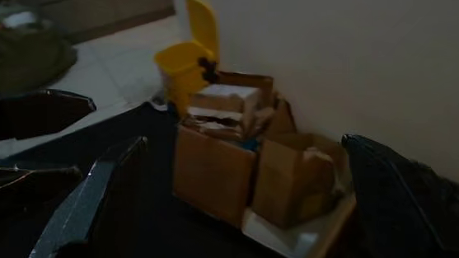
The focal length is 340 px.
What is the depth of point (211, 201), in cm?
88.3
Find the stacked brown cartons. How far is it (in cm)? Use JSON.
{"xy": [228, 151], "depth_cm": 83.4}
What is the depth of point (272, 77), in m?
0.958
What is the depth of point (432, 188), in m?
0.079
